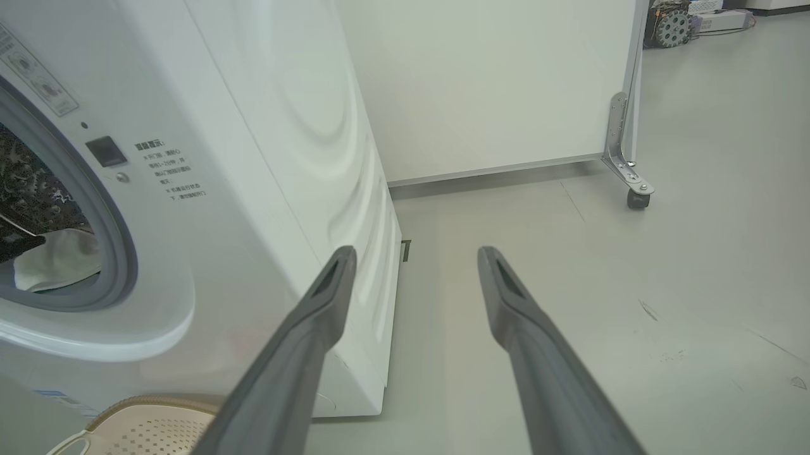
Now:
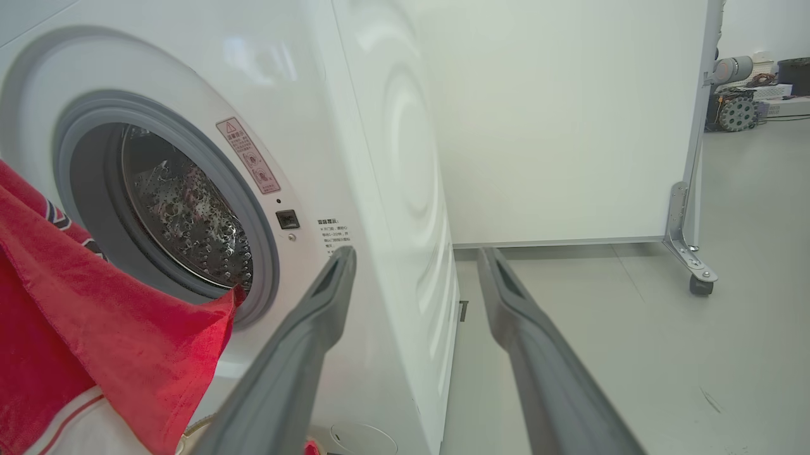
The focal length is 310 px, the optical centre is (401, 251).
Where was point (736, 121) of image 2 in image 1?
[672, 36]
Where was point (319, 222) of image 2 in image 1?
[138, 148]
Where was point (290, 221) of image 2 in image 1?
[111, 155]
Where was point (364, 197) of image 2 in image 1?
[194, 101]
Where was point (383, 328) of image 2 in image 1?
[277, 283]
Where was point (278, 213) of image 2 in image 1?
[90, 144]
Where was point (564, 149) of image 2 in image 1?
[500, 59]
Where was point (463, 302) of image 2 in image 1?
[405, 241]
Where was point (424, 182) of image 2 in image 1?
[331, 100]
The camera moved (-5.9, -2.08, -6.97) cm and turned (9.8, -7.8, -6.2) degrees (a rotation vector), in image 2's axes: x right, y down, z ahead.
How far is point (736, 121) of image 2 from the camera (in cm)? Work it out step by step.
Same point in image 1: (672, 36)
Lens distortion: too large to triangulate
Depth: about 183.3 cm
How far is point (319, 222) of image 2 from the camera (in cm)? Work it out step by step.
Same point in image 1: (138, 148)
Lens distortion: small
Without the rotation = (138, 148) rotated by (-9.8, 7.8, 6.2) degrees = (221, 189)
Parallax in x = 221 - 319 = -98 px
Pixels from centre = 221 - 401 = -180 px
Depth = (focal length * move right - pixels from centre * move ahead) / parallax = (310 * (-5.9) - (-180) * (-6.97)) / (-98) = (-1829 - 1254.6) / (-98) = -3083.6 / (-98) = 31.5 cm
